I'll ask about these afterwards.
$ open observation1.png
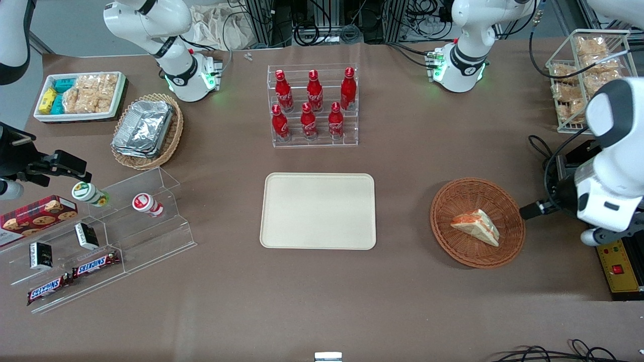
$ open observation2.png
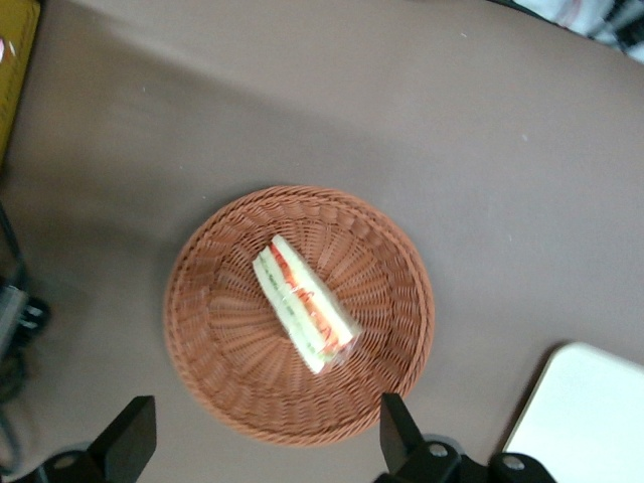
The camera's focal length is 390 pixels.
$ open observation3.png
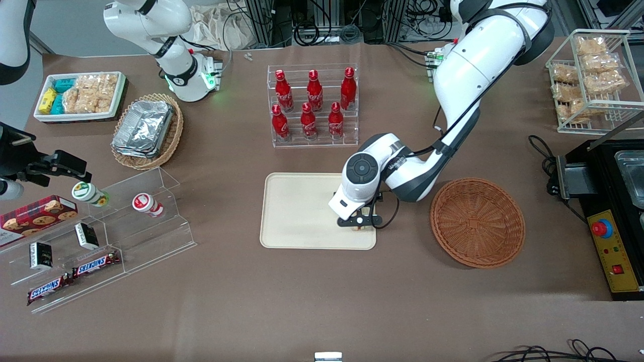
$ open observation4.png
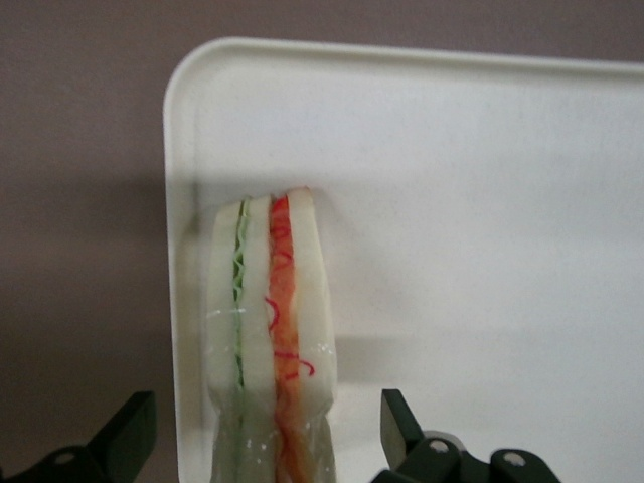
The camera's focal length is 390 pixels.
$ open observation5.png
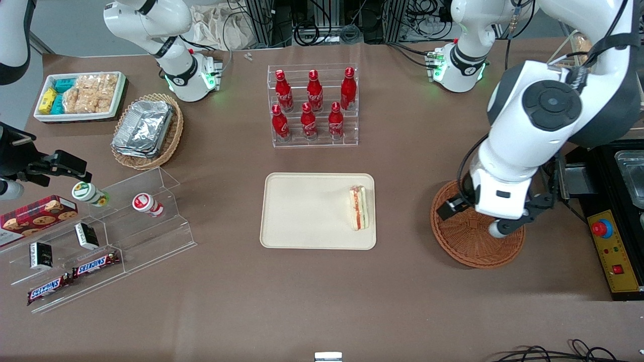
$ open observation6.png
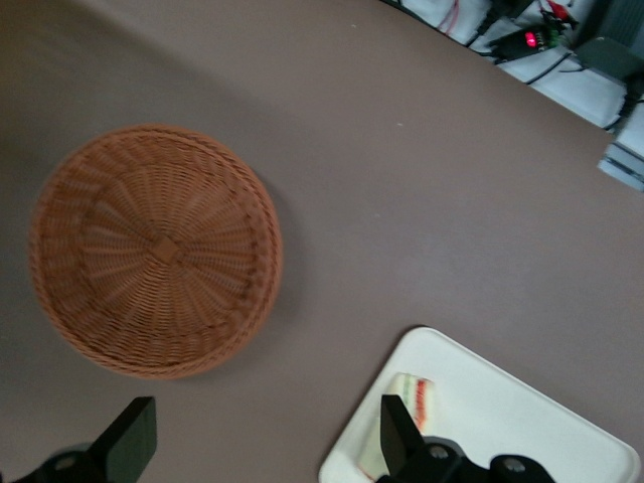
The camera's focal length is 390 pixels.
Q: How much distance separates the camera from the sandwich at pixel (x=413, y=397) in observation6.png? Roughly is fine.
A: 52 cm
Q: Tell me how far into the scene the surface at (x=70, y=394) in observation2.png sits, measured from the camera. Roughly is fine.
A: 48 cm
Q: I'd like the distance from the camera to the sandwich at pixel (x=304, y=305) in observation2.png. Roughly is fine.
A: 37 cm
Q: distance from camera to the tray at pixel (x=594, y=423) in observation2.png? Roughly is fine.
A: 51 cm
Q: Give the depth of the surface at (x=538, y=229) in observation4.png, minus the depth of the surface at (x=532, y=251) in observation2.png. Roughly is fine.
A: -28 cm
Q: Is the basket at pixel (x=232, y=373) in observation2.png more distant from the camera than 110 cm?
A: no
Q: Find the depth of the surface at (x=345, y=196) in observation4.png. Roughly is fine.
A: 20 cm
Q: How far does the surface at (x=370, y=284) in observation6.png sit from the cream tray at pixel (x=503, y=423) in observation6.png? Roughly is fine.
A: 26 cm
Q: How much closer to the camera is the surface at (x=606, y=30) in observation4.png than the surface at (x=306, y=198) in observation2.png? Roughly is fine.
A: 22 cm
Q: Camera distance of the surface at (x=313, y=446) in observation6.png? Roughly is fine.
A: 52 cm
